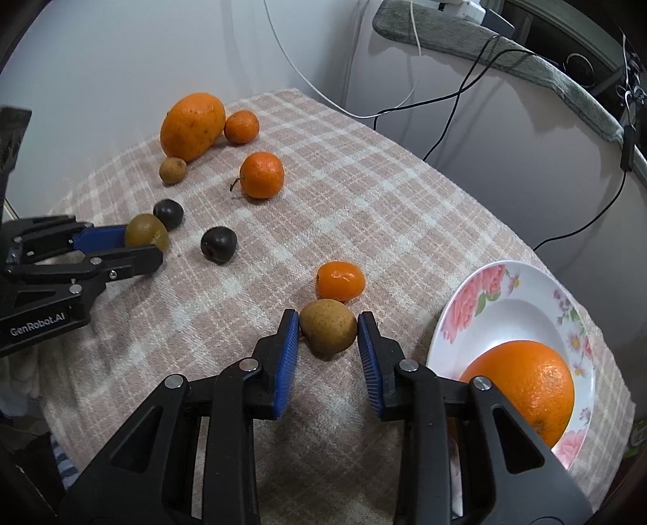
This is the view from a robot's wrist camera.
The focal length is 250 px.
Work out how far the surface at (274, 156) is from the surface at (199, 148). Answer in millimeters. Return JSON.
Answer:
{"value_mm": 84}
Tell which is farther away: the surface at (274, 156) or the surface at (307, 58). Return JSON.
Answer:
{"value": "surface at (307, 58)"}
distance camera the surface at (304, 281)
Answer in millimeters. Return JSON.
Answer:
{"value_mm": 155}
